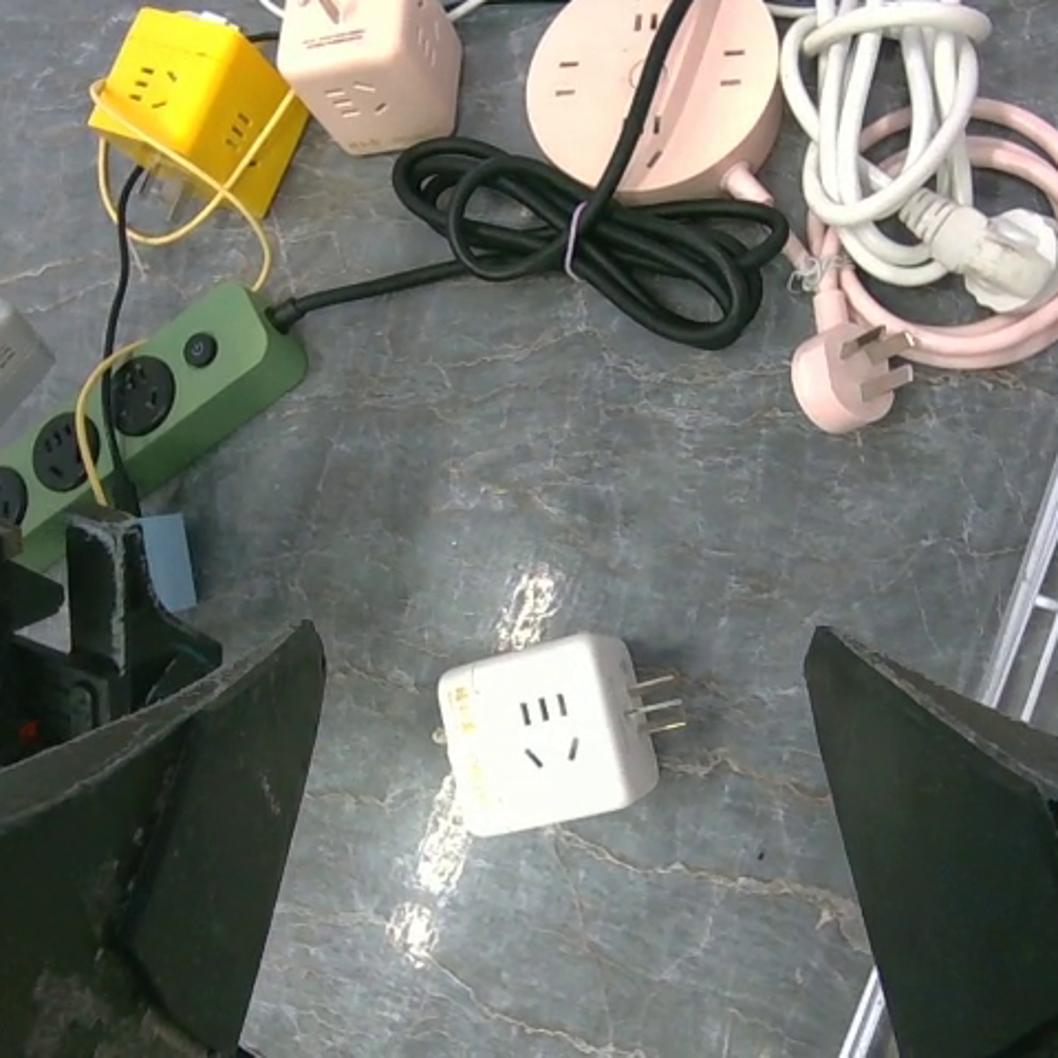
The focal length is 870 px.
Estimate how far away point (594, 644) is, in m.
0.28
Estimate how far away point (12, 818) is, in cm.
7.3
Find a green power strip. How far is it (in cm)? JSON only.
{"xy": [219, 364], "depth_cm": 37.0}
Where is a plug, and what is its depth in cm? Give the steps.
Position in the image: (840, 375)
Edge pixels: (792, 378), (911, 378)
Size in the image = 911 − 792 = 119 px
Actual size ≈ 3.9 cm
Depth = focal length × actual size / size in the image = 870 × 3.9 / 119 = 28.5 cm
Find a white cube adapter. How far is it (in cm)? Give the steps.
Position in the image: (547, 726)
Edge pixels: (545, 643), (582, 816)
Size in the image = √((582 − 545)² + (816 − 643)²) = 177 px
Actual size ≈ 5.5 cm
Depth = focal length × actual size / size in the image = 870 × 5.5 / 177 = 27.0 cm
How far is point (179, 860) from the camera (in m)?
0.10
